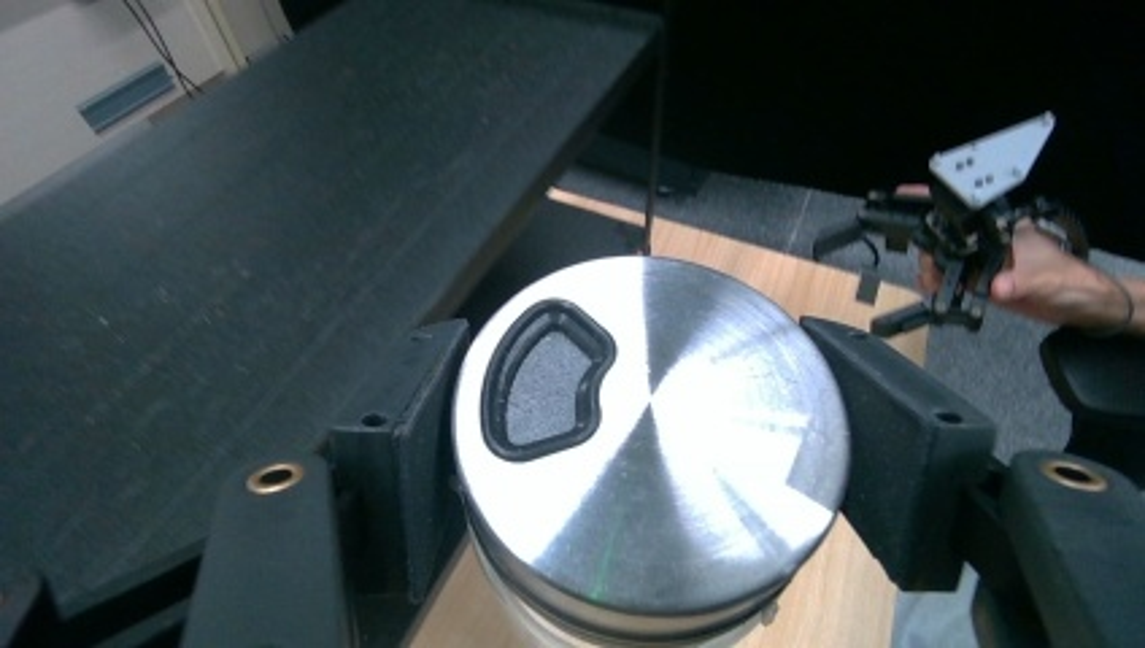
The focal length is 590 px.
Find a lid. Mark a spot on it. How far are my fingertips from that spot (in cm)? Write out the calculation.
Where the fingertips would meet: at (622, 363), depth ≈ 11.4 cm
Lid: at (649, 419), depth ≈ 8.0 cm
Ahead = object depth − fingertip depth = 8.0 − 11.4 = -3.4 cm
Right of the fingertips ≈ 0.1 cm
Down from the fingertips ≈ 0.6 cm
Total distance = √(ahead² + right² + down²) = √((-3.4)² + 0.1² + 0.6²) = 3.5 cm
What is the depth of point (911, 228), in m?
0.49
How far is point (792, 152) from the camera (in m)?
0.98
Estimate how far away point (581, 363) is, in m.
0.09
